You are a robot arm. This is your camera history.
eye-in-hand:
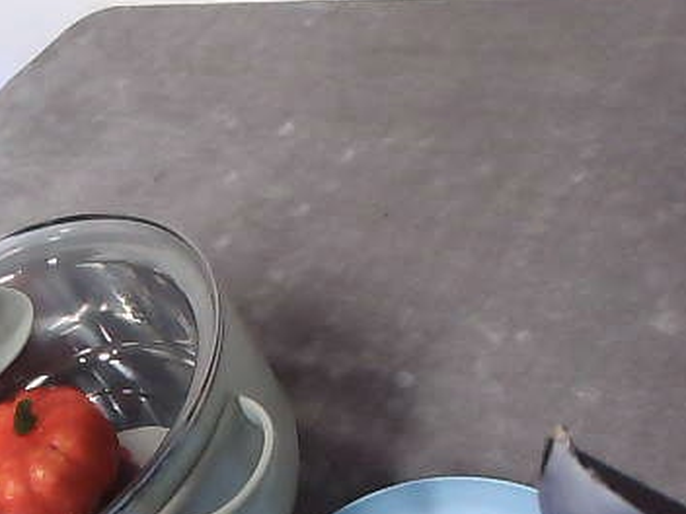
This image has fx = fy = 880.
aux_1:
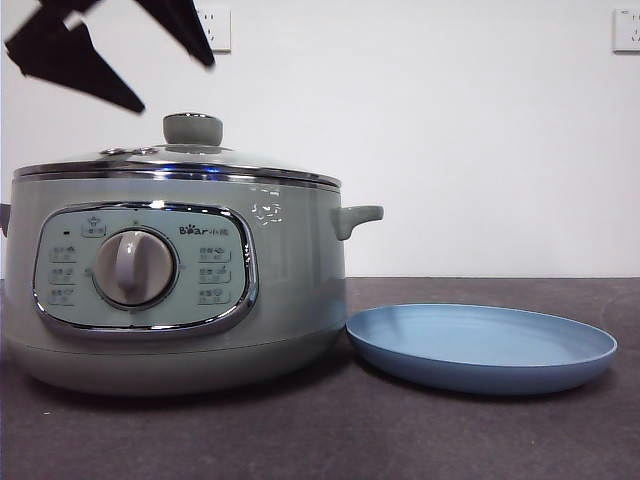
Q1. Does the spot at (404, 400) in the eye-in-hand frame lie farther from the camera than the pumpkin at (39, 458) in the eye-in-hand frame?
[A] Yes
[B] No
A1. A

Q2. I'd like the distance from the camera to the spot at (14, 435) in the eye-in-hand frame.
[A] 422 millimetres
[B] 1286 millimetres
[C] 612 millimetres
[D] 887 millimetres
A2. A

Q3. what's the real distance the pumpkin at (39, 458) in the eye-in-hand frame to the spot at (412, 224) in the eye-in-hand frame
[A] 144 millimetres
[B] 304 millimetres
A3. B

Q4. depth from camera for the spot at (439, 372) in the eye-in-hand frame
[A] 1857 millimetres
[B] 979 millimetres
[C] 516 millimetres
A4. C

